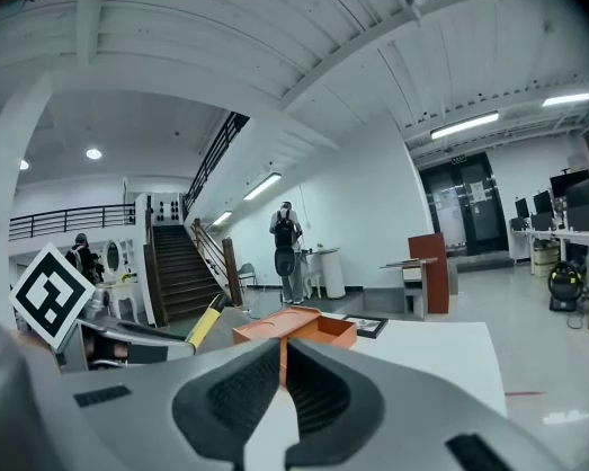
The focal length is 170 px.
Input: How far back from the lens is the box at column 296, row 328?
(A) 42 centimeters
(B) 75 centimeters
(C) 24 centimeters
Output: (A)
Input: I need the actual distance from the box at column 296, row 328 to the knife at column 204, row 321, not the on-screen one.
(A) 55 centimeters
(B) 31 centimeters
(C) 98 centimeters
Output: (B)
Input: the depth at the knife at column 204, row 321?
(A) 18 centimeters
(B) 9 centimeters
(C) 5 centimeters
(D) 2 centimeters
Output: (A)
Input: what depth is pixel column 322, row 140 at
(A) 258 centimeters
(B) 175 centimeters
Output: (A)
